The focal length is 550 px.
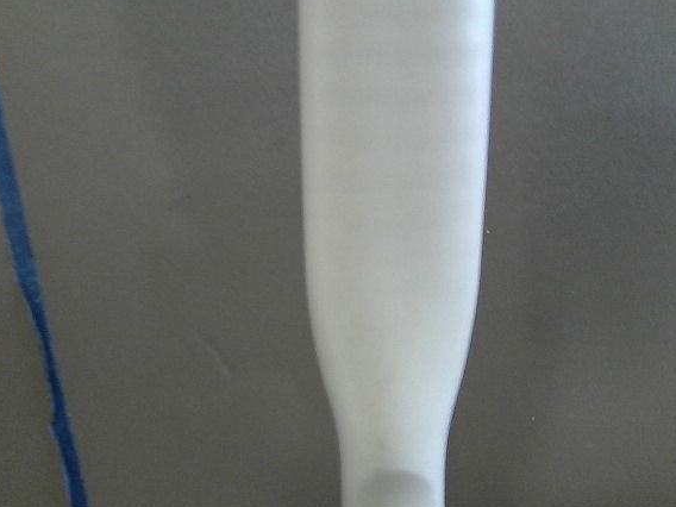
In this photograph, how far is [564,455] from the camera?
0.226m

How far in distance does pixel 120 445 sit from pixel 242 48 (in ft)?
0.579

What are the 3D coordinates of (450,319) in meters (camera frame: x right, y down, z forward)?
(0.026, 0.015, 0.127)

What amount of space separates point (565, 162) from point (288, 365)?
0.137 m

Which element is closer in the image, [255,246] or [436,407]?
[436,407]

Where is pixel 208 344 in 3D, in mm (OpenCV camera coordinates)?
(-55, 38, 232)

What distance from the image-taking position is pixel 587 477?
22.6 centimetres

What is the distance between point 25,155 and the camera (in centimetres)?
22.8

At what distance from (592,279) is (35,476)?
25.5cm

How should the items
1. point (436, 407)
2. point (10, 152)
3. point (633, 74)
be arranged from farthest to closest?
1. point (10, 152)
2. point (633, 74)
3. point (436, 407)

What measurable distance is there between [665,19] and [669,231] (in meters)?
0.079

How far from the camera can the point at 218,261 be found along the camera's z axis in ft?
0.746

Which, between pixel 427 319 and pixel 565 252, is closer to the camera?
pixel 427 319

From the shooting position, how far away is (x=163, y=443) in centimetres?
23.9

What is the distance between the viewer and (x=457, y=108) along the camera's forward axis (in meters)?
0.134

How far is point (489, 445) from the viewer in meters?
0.228

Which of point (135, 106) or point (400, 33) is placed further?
point (135, 106)

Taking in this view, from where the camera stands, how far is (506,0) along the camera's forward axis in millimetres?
207

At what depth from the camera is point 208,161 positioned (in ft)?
0.730

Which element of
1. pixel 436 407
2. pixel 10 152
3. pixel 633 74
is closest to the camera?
pixel 436 407

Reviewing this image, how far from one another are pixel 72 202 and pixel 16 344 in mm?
68

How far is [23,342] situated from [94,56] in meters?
0.125

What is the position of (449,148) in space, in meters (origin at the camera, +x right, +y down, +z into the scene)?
(0.026, -0.025, 0.131)
